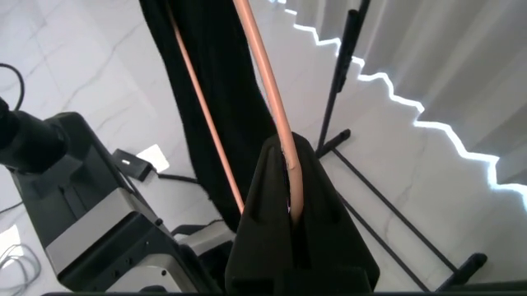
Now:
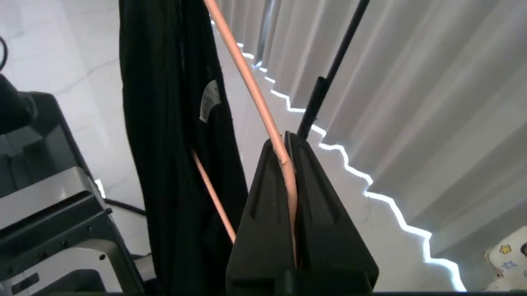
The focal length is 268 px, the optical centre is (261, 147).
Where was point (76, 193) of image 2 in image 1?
[125, 215]
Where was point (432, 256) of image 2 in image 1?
[500, 181]
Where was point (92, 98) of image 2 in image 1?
[121, 78]
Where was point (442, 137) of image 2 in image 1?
[514, 47]
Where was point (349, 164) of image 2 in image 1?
[395, 93]
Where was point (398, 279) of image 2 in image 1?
[460, 209]
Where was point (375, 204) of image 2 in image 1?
[430, 132]
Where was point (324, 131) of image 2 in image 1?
[363, 61]
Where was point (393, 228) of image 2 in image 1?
[451, 157]
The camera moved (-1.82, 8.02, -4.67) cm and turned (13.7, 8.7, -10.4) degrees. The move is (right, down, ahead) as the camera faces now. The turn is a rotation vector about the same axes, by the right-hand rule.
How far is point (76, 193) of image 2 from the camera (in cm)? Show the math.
Match in image 1: (125, 215)
Lens distortion: small
With the camera's turn undone = (125, 215) rotated by (-13.7, -8.7, 10.4) degrees = (34, 264)
Parallax in y = 264 − 193 = 71 px
Pixels from centre = 264 − 147 = 117 px
Depth = (focal length × move down − pixels from centre × move ahead) ÷ parallax = (268 × 8.02 − 117 × (-4.67)) ÷ 71 = (2149.36 − (-546.39)) ÷ 71 = 2695.75 ÷ 71 = 38.0 cm
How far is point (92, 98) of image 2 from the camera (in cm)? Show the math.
Match in image 1: (121, 78)
Lens distortion: small
With the camera's turn undone = (121, 78) rotated by (-13.7, -8.7, 10.4) degrees = (83, 111)
Parallax in y = 111 − 98 = 13 px
Pixels from centre = 111 − 147 = -36 px
Depth = (focal length × move down − pixels from centre × move ahead) ÷ parallax = (268 × 8.02 − (-36) × (-4.67)) ÷ 13 = (2149.36 − 168.12) ÷ 13 = 1981.24 ÷ 13 = 152.4 cm
